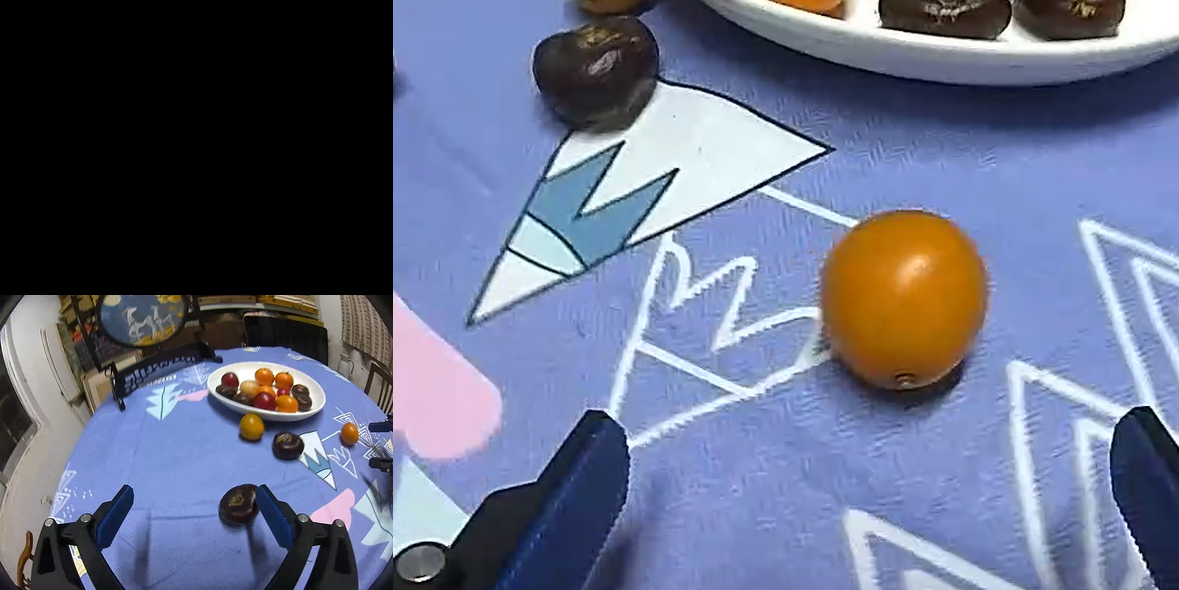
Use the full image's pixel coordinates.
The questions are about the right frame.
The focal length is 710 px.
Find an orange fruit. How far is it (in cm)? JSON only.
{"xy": [903, 297], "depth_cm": 13.7}
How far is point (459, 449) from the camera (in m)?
0.139
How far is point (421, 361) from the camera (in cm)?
15.3
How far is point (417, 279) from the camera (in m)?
0.170
